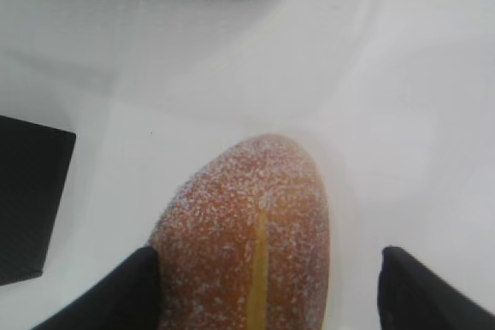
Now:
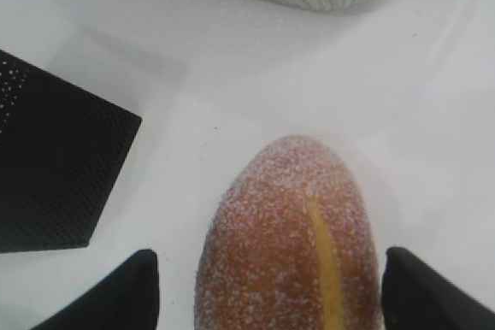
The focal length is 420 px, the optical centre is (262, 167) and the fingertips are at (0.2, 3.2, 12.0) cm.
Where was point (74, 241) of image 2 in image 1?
[24, 272]
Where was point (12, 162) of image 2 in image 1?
out of view
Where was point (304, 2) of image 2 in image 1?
out of view
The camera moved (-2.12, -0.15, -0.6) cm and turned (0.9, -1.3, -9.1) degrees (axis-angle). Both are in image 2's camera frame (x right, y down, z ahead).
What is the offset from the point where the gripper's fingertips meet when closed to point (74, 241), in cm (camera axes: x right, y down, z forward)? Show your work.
Same point in image 1: (24, 272)
Lens distortion: small
Corrected for the turn = (24, 272) rotated by (-0.9, 1.3, 9.1) degrees = (22, 240)
Parallax in x = 22 − 74 = -52 px
Pixels from centre = 22 − 262 = -240 px
Depth = (focal length × move right − pixels from centre × move ahead) ÷ parallax = (420 × (-2.12) − (-240) × (-0.6)) ÷ (-52) = (-890.4 − 144) ÷ (-52) = -1034.4 ÷ (-52) = 19.9 cm
Right of the camera = (x − centre x) × depth ÷ focal length = (74 − 262) × 19.9 ÷ 420 = -8.9 cm
Down from the camera = (y − centre y) × depth ÷ focal length = (241 − 167) × 19.9 ÷ 420 = 3.5 cm
Offset = (right, down, depth) − fingertips = (-8.9, 3.5, 19.9) − (0.2, 3.2, 12.0) = (-9.1, 0.3, 7.9) cm
Would closing now pinch that exact spot? no
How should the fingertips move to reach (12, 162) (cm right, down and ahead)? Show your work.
Same point in image 1: out of view, so can't triangulate
Depth ≈ 15.1 cm
Right of the camera = (x − centre x) × depth ÷ focal length = (12 − 262) × 15.1 ÷ 420 = -9.0 cm
Down from the camera = (y − centre y) × depth ÷ focal length = (162 − 167) × 15.1 ÷ 420 = -0.2 cm
Offset = (right, down, depth) − fingertips = (-9.0, -0.2, 15.1) − (0.2, 3.2, 12.0) = (-9.2, -3.4, 3.1) cm
Would closing now pinch that exact spot? no
